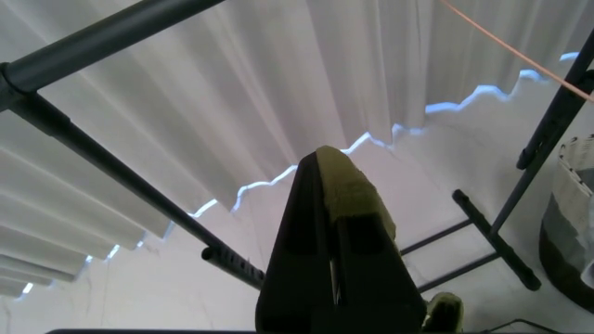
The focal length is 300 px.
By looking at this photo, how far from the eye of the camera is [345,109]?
127.3cm

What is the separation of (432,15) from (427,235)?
31.12 inches

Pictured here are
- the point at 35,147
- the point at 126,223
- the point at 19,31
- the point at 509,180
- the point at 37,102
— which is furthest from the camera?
the point at 126,223

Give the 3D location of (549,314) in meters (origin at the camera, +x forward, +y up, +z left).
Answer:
(0.917, -0.456, -0.782)

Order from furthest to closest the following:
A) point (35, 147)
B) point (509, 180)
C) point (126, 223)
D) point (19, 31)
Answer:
point (126, 223) > point (509, 180) > point (35, 147) > point (19, 31)

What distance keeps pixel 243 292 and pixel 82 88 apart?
91.9 cm

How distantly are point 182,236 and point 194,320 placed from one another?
1.334 ft

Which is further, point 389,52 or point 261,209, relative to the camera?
point 261,209

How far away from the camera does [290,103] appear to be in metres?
1.16

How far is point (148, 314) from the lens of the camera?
50.68 inches

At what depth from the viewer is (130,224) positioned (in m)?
1.41

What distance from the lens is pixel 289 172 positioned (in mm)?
1481

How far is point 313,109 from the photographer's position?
1.24 meters

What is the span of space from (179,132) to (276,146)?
0.41 meters

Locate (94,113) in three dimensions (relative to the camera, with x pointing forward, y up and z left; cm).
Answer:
(93.1, 16.7, 63.0)

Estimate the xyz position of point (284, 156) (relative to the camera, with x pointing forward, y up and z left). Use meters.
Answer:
(1.397, 0.050, 0.051)

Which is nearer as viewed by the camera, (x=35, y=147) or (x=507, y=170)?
(x=35, y=147)

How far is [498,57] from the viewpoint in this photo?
1283 mm

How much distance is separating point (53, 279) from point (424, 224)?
5.825 ft

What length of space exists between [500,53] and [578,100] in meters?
0.89

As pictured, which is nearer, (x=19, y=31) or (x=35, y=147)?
(x=19, y=31)

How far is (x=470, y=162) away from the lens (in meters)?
1.27

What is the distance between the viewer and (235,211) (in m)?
1.47
